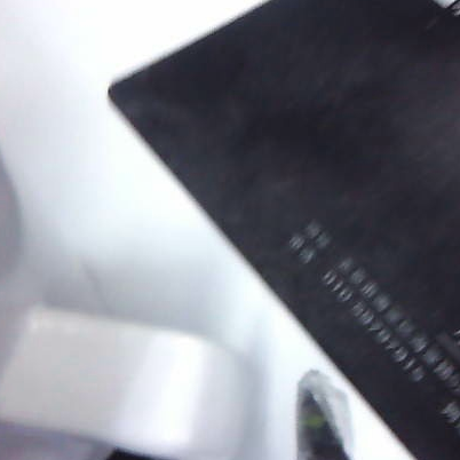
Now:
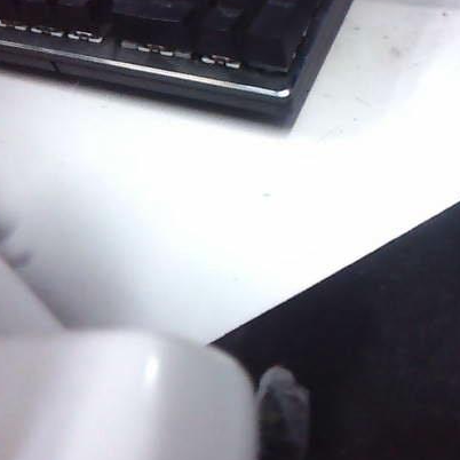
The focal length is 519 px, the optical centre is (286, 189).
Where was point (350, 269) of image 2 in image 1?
[226, 21]
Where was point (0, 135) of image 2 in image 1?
out of view
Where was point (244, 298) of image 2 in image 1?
[144, 44]
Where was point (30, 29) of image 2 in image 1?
out of view
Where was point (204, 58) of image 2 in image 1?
out of view
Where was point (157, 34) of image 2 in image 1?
out of view
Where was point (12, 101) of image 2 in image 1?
out of view
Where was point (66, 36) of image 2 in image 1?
out of view
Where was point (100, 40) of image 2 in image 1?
out of view
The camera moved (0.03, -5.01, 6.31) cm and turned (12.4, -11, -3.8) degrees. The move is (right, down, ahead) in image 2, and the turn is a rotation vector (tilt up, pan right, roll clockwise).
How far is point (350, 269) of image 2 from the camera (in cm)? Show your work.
Match in image 1: (226, 21)
Lens distortion: small
Corrected for the turn = (226, 21) rotated by (-12.4, 11, 3.8) degrees = (334, 139)
Shift in y = 139 - 269 = -130 px
Pixels from centre = 139 - 189 = -50 px
Depth = (focal length * move down - pixels from centre * move ahead) / shift = (519 * (-5.01) - (-50) * 6.31) / (-130) = (-2600.19 - (-315.5)) / (-130) = -2284.69 / (-130) = 17.6 cm
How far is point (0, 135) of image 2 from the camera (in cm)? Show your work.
Match in image 1: out of view, so can't triangulate
Estimated depth ≈ 22.4 cm
